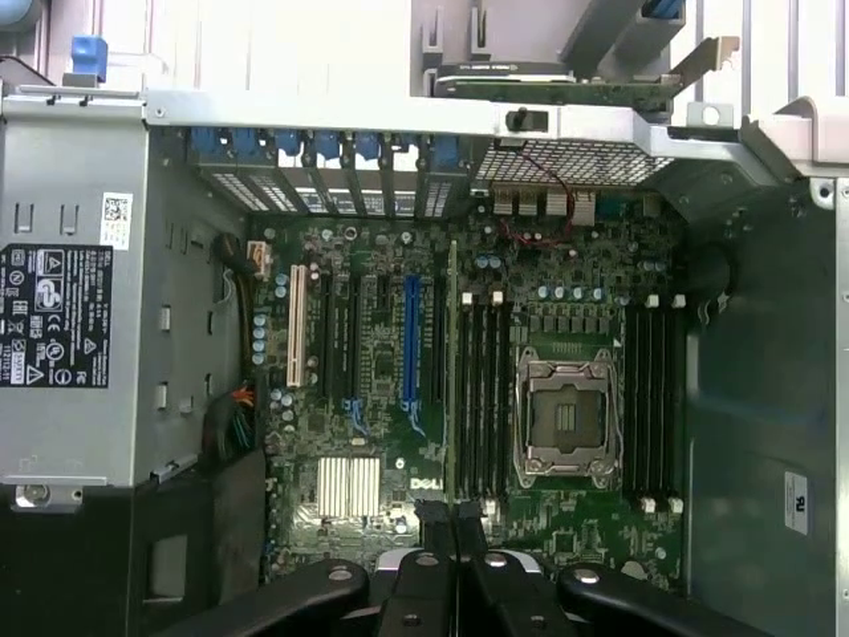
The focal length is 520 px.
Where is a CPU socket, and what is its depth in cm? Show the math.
Location: (567, 414)
Edges: (566, 475), (570, 361)
Span in the image = √((570 − 566)² + (475 − 361)²) = 114 px
True span ≈ 8.3 cm
Depth = focal length × true span ÷ span in the image = 520 × 8.3 ÷ 114 = 37.9 cm
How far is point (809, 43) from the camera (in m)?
0.43
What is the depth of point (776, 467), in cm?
29.1
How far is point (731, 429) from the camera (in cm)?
33.6
